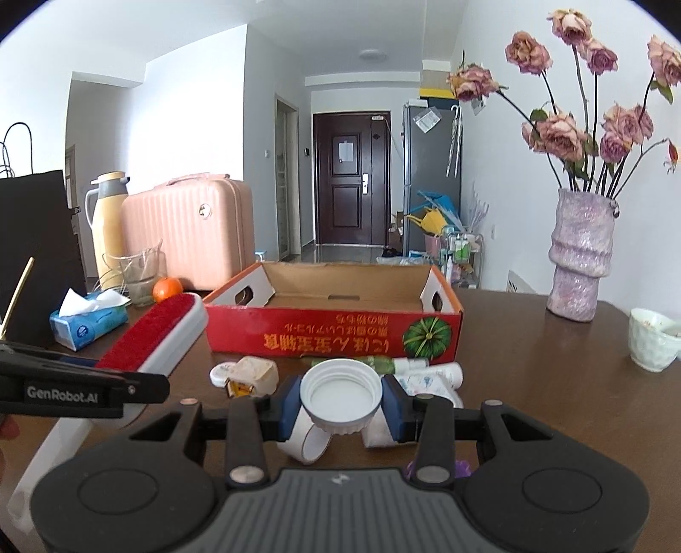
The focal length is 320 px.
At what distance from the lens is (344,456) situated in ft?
0.80

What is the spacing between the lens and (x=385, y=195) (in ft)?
14.84

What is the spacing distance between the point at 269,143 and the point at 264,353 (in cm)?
332.4

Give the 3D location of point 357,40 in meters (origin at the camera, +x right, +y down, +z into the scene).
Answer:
(0.171, -2.966, 2.582)

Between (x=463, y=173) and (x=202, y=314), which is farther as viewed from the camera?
(x=463, y=173)

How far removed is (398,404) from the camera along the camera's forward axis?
0.10m

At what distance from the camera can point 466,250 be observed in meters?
1.90

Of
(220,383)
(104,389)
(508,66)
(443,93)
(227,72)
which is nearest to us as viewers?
(104,389)

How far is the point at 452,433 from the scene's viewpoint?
0.07 meters

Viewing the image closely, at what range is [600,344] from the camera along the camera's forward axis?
397 mm

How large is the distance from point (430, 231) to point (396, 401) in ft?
8.63

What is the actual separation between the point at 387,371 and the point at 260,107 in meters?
3.31

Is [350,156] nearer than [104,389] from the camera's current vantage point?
No

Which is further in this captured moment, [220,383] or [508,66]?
[508,66]

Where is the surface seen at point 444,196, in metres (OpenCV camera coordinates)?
(0.856, -0.934, 2.447)

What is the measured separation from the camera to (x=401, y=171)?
4.34 metres

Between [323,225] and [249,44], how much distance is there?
303.0 centimetres

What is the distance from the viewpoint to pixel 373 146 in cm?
428.0

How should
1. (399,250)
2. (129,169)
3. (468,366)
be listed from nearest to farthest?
(468,366) < (129,169) < (399,250)

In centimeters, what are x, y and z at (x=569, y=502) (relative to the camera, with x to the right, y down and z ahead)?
(4.3, 3.7, 3.9)

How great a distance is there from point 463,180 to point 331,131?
2.59m

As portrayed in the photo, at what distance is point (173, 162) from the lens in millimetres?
2659

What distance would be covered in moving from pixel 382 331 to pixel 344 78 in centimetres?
467.1
